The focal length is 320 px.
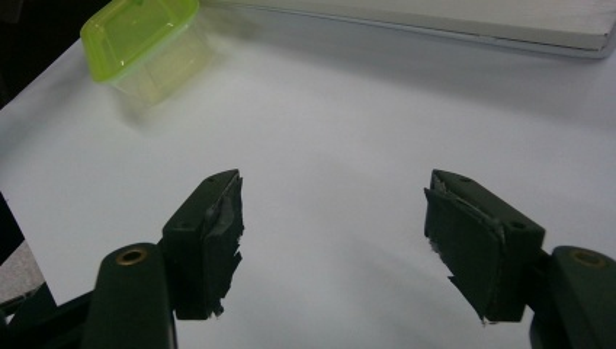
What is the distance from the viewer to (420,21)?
215 millimetres

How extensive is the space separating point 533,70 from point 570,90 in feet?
0.073

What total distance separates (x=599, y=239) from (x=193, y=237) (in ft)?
0.535

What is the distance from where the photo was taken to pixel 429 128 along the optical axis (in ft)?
0.615

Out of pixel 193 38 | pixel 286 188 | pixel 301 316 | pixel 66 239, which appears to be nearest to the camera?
pixel 301 316

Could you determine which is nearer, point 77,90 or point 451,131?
point 451,131

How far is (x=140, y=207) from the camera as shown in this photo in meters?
0.244

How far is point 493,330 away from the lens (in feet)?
0.434

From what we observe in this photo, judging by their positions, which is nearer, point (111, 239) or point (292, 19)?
point (111, 239)

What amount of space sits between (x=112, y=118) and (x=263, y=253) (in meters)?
0.240

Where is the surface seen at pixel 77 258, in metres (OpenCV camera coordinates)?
(-0.177, 0.065, 0.242)

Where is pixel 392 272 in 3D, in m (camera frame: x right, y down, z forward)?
(0.043, 0.049, 0.157)

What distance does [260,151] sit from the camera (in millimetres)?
227

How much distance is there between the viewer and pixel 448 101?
192 mm

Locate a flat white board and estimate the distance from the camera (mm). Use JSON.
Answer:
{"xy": [507, 25], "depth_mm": 183}

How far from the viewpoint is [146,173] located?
0.261 m

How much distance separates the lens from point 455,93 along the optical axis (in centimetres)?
19.2
